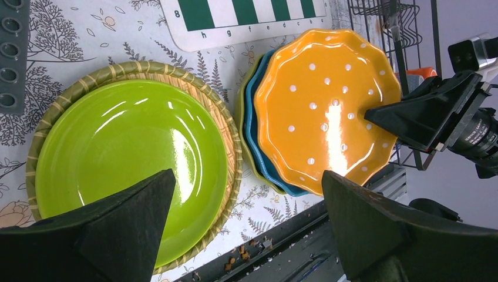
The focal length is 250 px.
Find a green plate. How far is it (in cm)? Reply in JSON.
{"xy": [135, 130], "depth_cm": 20.5}
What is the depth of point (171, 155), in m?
0.229
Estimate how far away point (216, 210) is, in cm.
24.5
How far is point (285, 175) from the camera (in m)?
0.280
